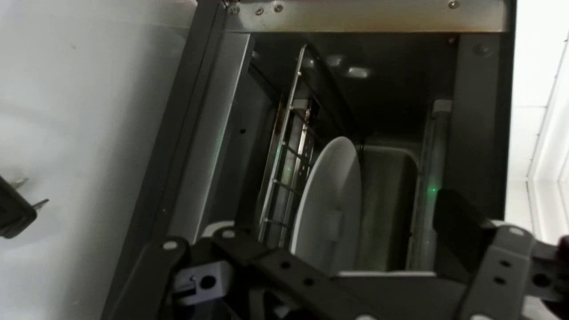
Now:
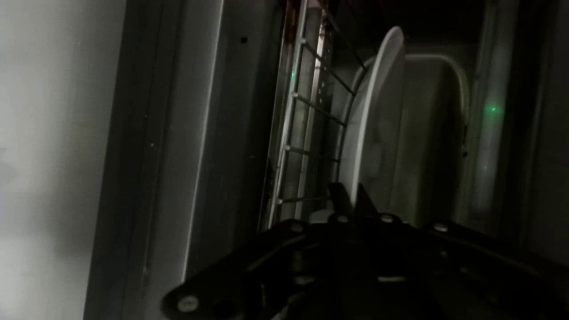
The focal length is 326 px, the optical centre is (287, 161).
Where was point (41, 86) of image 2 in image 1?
[93, 162]
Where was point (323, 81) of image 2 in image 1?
[304, 165]
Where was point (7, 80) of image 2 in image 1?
[74, 158]
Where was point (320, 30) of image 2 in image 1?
[304, 126]
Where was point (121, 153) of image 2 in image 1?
[141, 214]
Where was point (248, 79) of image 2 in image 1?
[243, 160]
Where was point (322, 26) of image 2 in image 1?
[305, 123]
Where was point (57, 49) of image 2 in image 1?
[109, 137]
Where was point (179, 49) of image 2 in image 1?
[193, 139]
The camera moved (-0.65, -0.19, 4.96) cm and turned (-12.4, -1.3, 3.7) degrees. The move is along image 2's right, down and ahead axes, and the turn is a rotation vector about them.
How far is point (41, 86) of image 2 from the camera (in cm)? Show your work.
Match in image 1: (93, 162)
Lens distortion: small
Corrected for the turn = (93, 162) rotated by (12.4, 1.3, -3.7) degrees = (98, 103)
Disparity in x = 98 - 41 = 57 px
Pixels from centre = 98 - 287 = -189 px
Depth = (focal length · move right - pixels from centre · move ahead) / disparity = (326 · (-0.65) - (-189) · 4.96) / 57 = (-211.9 - (-937.44)) / 57 = 725.54 / 57 = 12.7 cm
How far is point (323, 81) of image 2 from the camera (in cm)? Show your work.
Match in image 1: (304, 165)
Lens distortion: small
Corrected for the turn = (304, 165) rotated by (12.4, 1.3, -3.7) degrees = (310, 92)
Disparity in x = 310 - 323 = -13 px
Pixels from centre = 310 - 287 = 23 px
Depth = (focal length · move right - pixels from centre · move ahead) / disparity = (326 · (-0.65) - 23 · 4.96) / (-13) = (-211.9 - 114.08) / (-13) = -325.98 / (-13) = 25.1 cm
